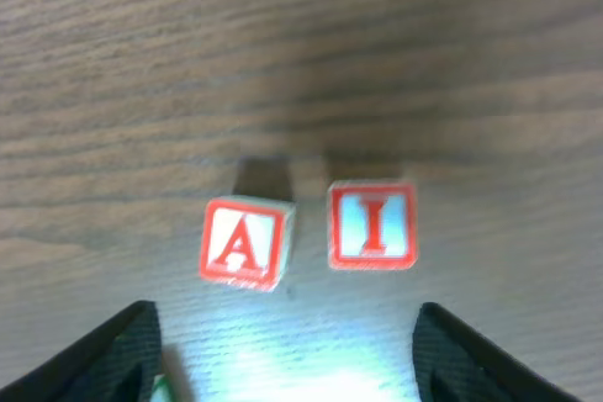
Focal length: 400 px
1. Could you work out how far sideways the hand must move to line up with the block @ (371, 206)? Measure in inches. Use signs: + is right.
1.3
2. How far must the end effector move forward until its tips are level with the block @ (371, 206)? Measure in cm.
5.3
